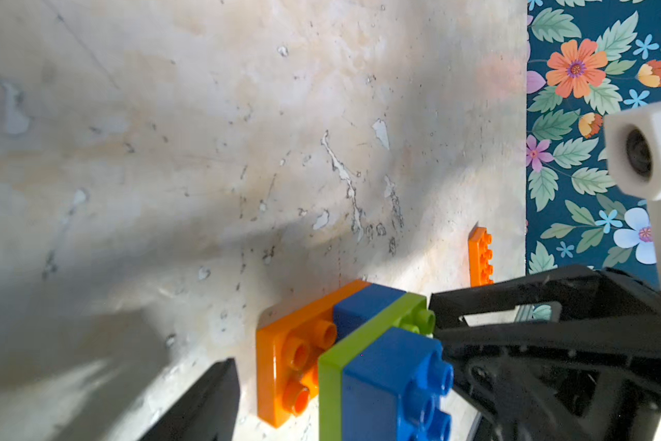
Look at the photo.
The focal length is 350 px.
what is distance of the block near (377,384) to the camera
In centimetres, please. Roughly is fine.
10
